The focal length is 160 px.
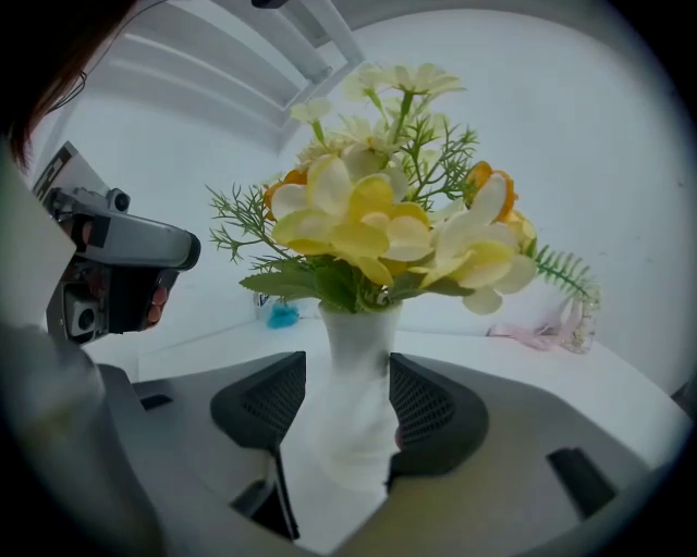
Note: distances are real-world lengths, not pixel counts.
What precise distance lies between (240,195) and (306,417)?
735 mm

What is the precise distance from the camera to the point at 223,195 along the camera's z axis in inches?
19.21

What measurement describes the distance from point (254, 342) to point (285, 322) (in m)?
0.152

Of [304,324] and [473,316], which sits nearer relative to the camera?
[473,316]

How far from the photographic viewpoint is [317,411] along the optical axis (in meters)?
0.209

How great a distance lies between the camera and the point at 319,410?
21.1 centimetres

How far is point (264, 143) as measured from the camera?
0.602m

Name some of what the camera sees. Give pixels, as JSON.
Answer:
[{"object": "blooms", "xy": [376, 222]}]

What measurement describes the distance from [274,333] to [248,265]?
29.4 centimetres

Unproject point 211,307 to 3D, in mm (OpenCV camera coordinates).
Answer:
(-479, 109, 470)

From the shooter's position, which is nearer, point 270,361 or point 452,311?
point 270,361

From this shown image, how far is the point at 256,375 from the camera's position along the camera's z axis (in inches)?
2.35

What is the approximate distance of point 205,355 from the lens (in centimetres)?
34.0

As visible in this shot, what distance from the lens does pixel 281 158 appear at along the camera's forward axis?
0.672 meters

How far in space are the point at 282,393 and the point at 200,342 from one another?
0.578 m

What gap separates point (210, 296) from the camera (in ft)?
1.536

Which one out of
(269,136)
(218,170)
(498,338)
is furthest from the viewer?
(269,136)

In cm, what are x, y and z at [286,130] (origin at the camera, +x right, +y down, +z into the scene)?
(-32.0, -74.9, 64.6)
